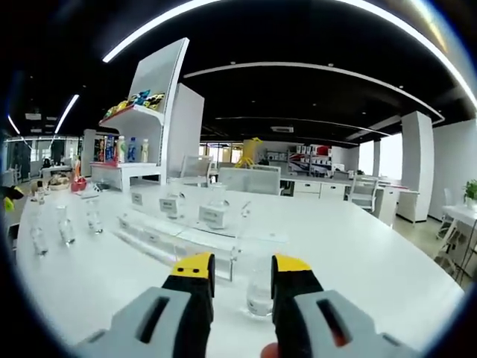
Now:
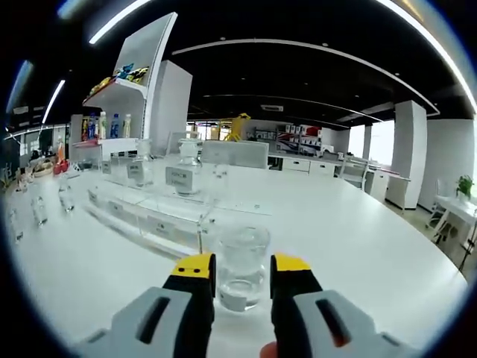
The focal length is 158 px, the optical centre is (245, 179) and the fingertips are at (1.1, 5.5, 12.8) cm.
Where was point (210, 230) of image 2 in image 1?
[239, 258]
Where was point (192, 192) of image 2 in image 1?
[222, 227]
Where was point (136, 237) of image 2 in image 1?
[171, 262]
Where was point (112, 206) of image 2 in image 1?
[148, 236]
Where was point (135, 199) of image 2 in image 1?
[171, 231]
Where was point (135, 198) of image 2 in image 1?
[171, 230]
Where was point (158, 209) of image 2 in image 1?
[194, 241]
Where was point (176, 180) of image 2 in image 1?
[208, 218]
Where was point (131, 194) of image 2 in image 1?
[166, 226]
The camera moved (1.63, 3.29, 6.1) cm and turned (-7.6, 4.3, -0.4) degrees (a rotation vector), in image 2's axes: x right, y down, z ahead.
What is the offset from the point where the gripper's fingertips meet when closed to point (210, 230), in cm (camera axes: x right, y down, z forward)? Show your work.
Same point in image 1: (239, 258)
Lens distortion: too large to triangulate
Depth by eye: about 20.5 cm
Right of the camera: about -4.8 cm
Down from the camera: about 7.0 cm
Offset = (right, down, depth) - fingertips = (-4.8, 7.0, 20.5) - (1.1, 5.5, 12.8) = (-5.9, 1.5, 7.7) cm
Between the fingers? no
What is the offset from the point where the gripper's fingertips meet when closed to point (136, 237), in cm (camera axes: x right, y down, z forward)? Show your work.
Same point in image 1: (171, 262)
Lens distortion: too large to triangulate
Depth by eye: about 20.2 cm
Right of the camera: about -17.9 cm
Down from the camera: about 9.6 cm
Offset = (right, down, depth) - fingertips = (-17.9, 9.6, 20.2) - (1.1, 5.5, 12.8) = (-19.0, 4.1, 7.4) cm
Between the fingers? no
